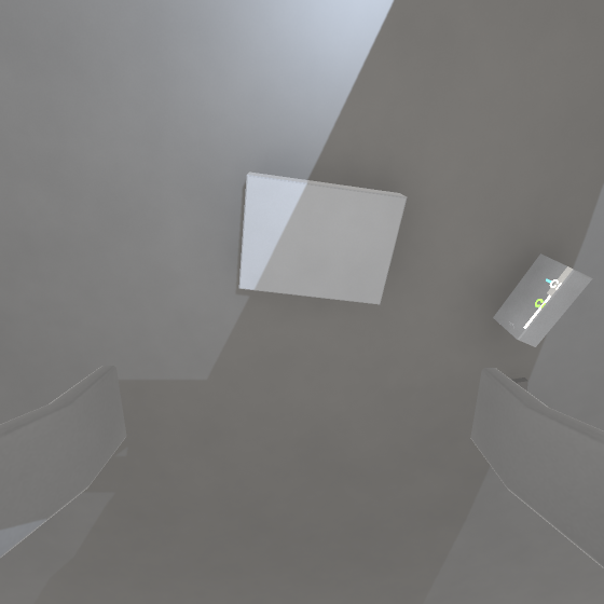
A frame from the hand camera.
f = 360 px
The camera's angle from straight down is 25 deg.
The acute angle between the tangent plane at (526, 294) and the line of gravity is 0 deg.
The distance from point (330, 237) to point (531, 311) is 140 millimeters.
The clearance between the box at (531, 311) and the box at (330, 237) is 91 millimeters.
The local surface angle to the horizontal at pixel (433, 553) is 0 deg.
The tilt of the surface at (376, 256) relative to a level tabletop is 0 deg.
